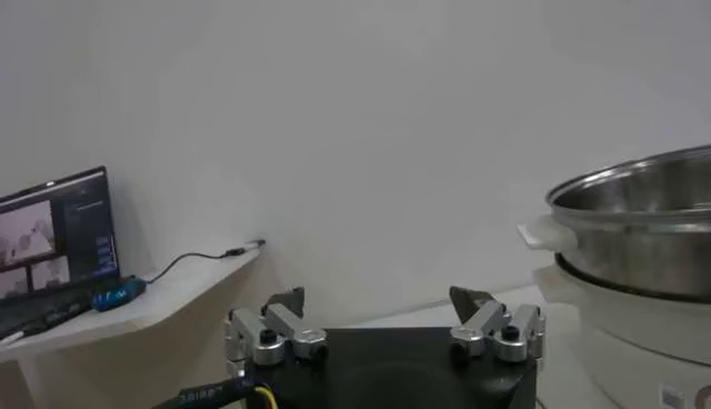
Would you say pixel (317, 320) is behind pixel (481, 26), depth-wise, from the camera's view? yes
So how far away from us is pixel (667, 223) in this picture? 269mm
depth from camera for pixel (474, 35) 654mm
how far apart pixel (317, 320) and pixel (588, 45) 724mm
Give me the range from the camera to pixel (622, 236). 299mm
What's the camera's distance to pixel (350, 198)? 731mm
